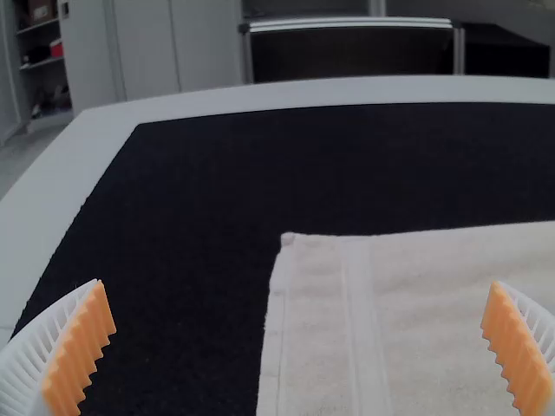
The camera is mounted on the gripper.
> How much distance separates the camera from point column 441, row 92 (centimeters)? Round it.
71 centimeters
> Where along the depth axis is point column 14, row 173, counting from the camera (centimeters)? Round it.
256 centimeters
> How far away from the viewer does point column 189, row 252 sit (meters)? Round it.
0.42 meters
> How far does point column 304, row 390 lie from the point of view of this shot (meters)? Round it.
0.28 meters
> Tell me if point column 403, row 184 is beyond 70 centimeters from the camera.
no
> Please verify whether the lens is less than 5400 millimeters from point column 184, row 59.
yes
